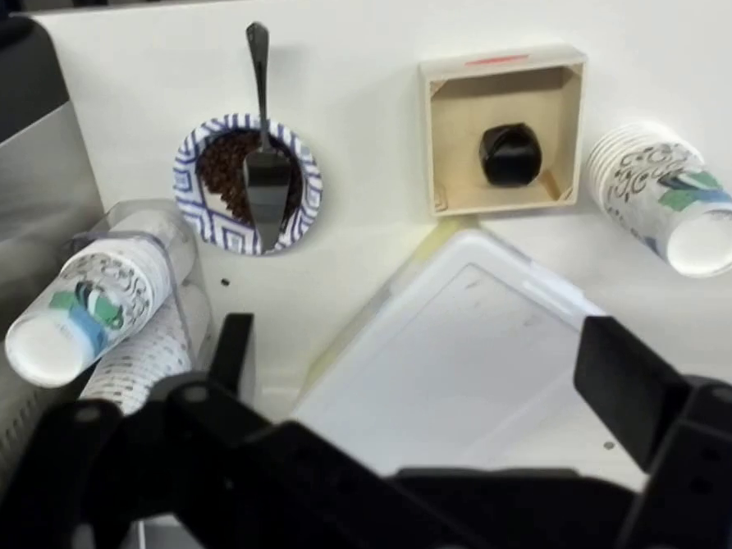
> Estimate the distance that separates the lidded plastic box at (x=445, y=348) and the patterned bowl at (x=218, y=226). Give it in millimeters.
285 millimeters
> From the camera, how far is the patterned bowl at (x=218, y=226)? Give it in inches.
27.2 inches
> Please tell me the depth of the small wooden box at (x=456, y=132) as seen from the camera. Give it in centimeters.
61.0 centimeters
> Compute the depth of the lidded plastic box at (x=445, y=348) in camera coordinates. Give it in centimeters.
60.2 centimeters
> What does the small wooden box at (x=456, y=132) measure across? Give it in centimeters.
14.3 centimeters
